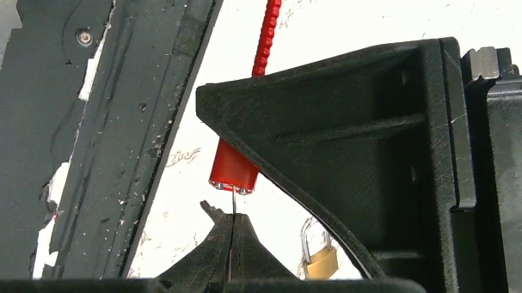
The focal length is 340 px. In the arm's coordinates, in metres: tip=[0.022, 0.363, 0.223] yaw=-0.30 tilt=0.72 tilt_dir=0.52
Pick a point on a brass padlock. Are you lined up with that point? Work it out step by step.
Brass padlock: pixel (322, 264)
Spot straight below the gripper: (126, 129)
Error right in the image ≈ 0.250 m
Error up in the image ≈ -0.237 m
Image right, in the arm's axes = (cos(yaw), sin(yaw)) = (cos(-0.30), sin(-0.30)) = (0.955, -0.296)
Image up, in the arm's axes = (-sin(yaw), cos(yaw)) = (0.296, 0.955)
Move = error right × image right + error up × image up = 0.250 × (0.955, -0.296) + (-0.237) × (0.296, 0.955) = (0.169, -0.300) m
Goal = tip + move = (0.022, 0.363) + (0.169, -0.300) = (0.191, 0.063) m
Distance to move = √(0.169² + (-0.300)²) = 0.344 m
Lined up (within 0.02 m)? 0.344 ≥ 0.02, so no
